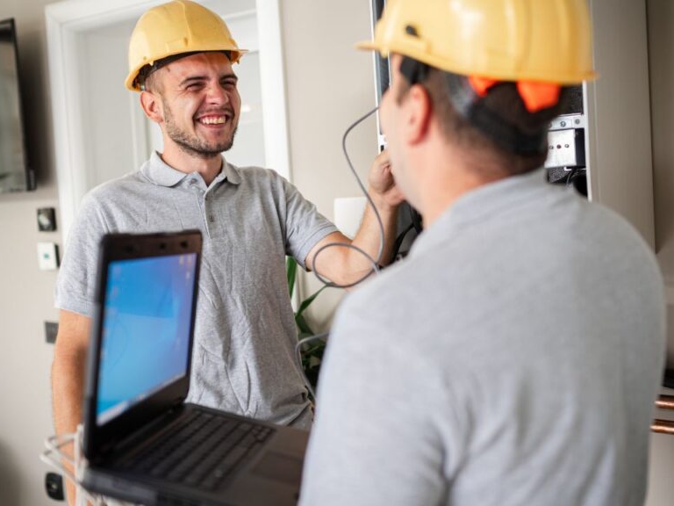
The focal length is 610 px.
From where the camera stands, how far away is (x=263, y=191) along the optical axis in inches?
56.8

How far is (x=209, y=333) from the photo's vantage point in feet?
4.11

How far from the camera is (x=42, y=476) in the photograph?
294 cm

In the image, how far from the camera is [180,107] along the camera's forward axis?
1.35m

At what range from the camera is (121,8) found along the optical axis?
2361 mm

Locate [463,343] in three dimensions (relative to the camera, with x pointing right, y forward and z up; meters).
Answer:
(0.10, 0.49, -0.07)

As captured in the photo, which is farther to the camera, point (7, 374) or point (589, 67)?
point (7, 374)

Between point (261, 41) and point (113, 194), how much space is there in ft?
3.24

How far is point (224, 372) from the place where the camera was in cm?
125

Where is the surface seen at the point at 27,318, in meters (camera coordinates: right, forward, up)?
(-1.44, 2.87, -0.30)

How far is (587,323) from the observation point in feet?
1.76

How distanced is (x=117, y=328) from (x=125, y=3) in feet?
6.60

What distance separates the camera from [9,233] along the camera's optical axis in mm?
2892

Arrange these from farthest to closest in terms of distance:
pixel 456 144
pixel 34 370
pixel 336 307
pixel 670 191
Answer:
pixel 34 370, pixel 336 307, pixel 670 191, pixel 456 144

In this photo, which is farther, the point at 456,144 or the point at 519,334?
the point at 456,144

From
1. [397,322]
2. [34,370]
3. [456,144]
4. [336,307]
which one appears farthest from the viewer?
[34,370]

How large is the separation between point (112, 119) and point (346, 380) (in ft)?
8.36

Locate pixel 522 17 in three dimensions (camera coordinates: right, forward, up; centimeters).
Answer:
(18, 59, 23)

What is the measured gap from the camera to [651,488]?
1670mm

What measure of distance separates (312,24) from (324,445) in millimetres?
1724

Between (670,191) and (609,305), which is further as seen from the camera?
(670,191)

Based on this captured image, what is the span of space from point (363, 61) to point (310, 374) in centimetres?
98

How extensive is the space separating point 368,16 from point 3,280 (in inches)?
84.6
